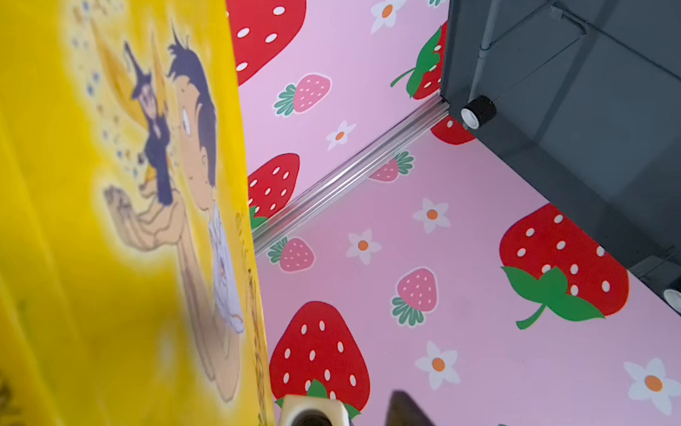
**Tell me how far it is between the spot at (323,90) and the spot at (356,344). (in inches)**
15.2

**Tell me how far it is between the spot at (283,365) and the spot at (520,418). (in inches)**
13.5

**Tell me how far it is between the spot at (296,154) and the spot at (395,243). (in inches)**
9.1

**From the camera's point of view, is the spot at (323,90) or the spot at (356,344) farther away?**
spot at (356,344)

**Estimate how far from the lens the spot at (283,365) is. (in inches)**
28.3

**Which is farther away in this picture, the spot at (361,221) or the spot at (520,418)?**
spot at (361,221)

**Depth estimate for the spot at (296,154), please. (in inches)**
27.0

